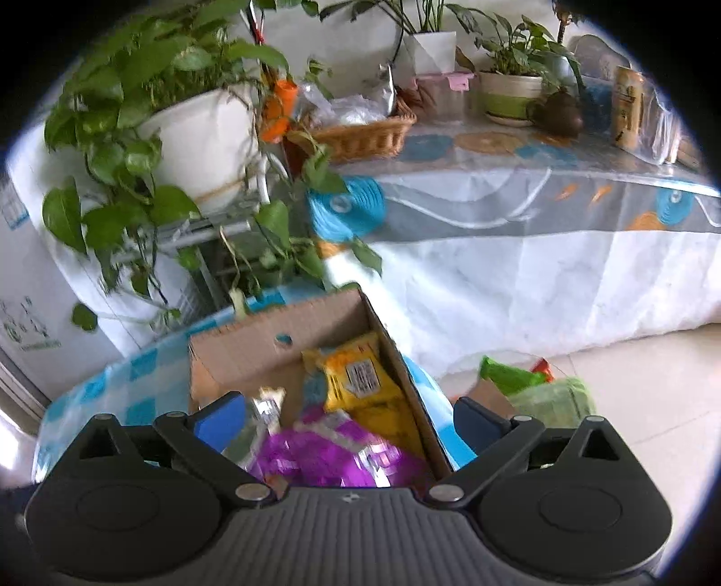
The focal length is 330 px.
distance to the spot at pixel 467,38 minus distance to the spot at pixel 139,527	421mm
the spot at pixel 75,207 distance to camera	246mm
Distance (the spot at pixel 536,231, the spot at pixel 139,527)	517mm
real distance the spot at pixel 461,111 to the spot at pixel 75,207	636mm
